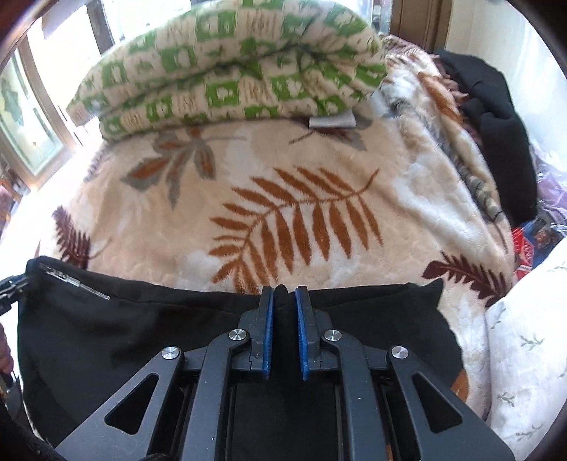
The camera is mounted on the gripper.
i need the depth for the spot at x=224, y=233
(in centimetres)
18.3
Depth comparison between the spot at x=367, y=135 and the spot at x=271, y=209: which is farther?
spot at x=367, y=135
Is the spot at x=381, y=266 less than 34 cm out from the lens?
yes
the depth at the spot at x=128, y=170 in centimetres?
22.5
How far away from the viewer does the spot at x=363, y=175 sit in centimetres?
20.3
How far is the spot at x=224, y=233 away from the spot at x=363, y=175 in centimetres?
14.5
